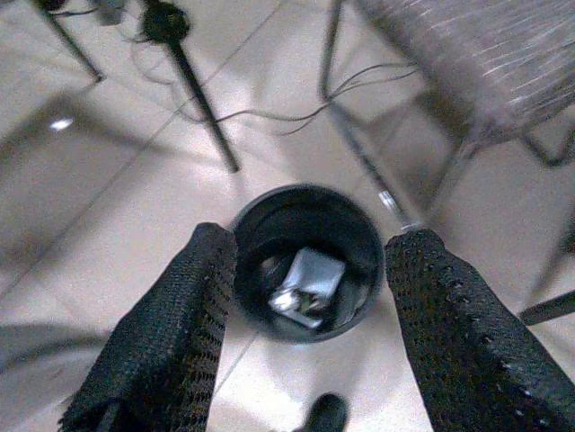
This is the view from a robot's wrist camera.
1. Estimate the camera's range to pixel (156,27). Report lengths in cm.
roughly 52.3 cm
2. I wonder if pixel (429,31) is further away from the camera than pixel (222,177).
no
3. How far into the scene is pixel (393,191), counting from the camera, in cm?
roughly 84.2 cm
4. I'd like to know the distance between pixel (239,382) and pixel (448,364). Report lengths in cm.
roughly 74.0 cm
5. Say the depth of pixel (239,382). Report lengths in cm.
roughly 72.7 cm
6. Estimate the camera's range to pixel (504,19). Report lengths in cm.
roughly 45.7 cm
